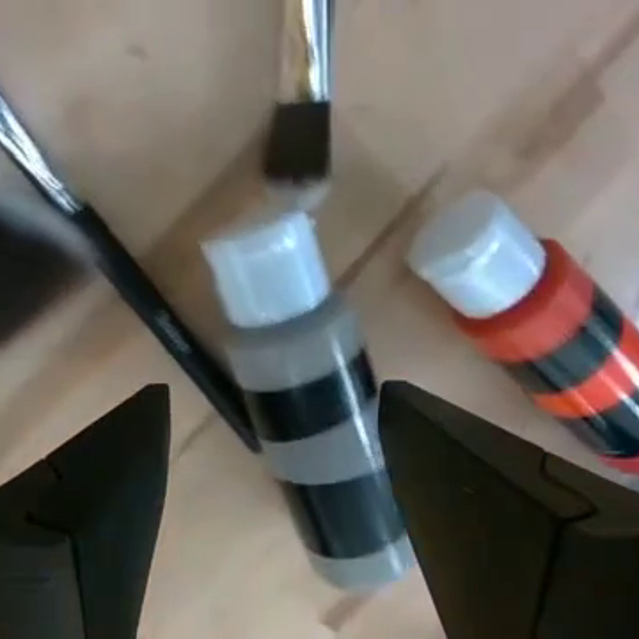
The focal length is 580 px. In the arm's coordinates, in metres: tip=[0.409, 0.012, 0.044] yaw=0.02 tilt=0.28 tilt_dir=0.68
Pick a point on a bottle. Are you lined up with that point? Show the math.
Bottle: at (297, 354)
Spot straight below the gripper: (258, 376)
Error right in the image ≈ 0.008 m
Error up in the image ≈ 0.006 m
Image right, in the arm's axes = (cos(yaw), sin(yaw)) = (cos(0.02), sin(0.02)) = (1.000, 0.020)
Image up, in the arm's axes = (-sin(yaw), cos(yaw)) = (-0.020, 1.000)
Move = error right * image right + error up * image up = 0.008 * (1.000, 0.020) + 0.006 * (-0.020, 1.000) = (0.008, 0.006) m
Target = tip + move = (0.409, 0.012) + (0.008, 0.006) = (0.417, 0.018) m
Distance to move = sqrt(0.008^2 + 0.006^2) = 0.010 m
Lined up (within 0.02 m)? 0.010 < 0.02, so yes
